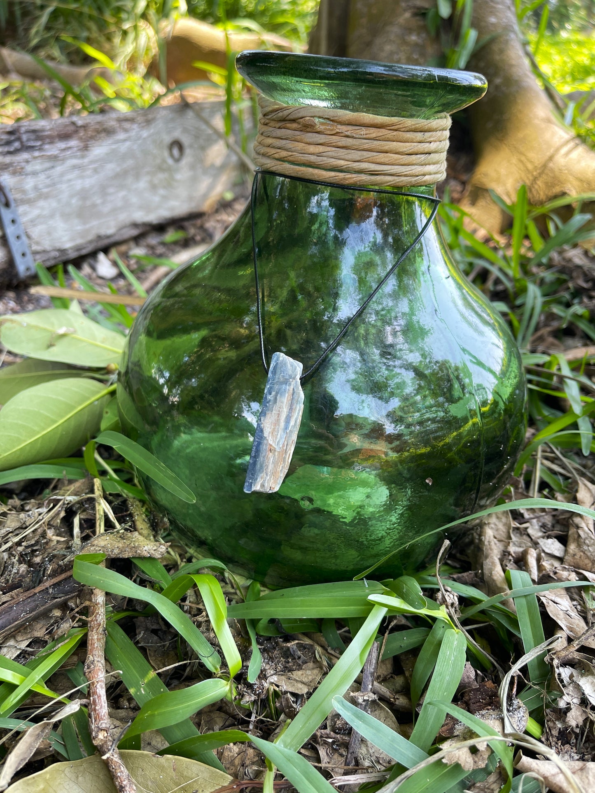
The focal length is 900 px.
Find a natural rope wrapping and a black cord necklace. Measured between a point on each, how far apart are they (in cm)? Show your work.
Natural rope wrapping: pixel (351, 147), depth ≈ 34.8 cm
Black cord necklace: pixel (291, 370), depth ≈ 35.0 cm
Difference across the image ≈ 9.0 cm
Depth difference = 35.0 - 34.8 = 0.2 cm
Total distance = √(difference across the image² + depth difference²) = √(9.0² + 0.2²) = 9.0 cm
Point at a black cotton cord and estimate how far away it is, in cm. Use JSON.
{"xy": [369, 296], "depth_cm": 37.1}
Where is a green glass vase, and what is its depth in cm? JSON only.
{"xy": [364, 397], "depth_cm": 35.8}
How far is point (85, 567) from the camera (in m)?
0.36
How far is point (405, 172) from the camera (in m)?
0.36
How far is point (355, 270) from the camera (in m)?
0.37
